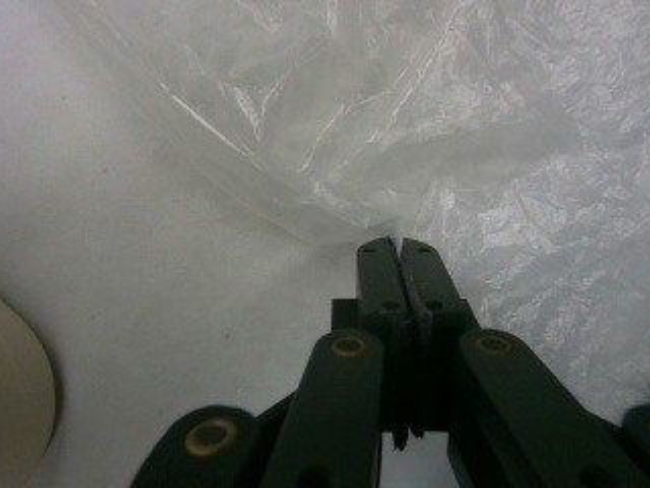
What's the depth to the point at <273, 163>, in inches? 4.7 inches
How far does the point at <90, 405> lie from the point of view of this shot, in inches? 4.7 inches
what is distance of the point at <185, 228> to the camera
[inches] 4.7 inches
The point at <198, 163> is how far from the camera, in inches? 4.8 inches
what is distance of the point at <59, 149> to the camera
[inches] 5.0 inches
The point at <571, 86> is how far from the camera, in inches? 4.4 inches
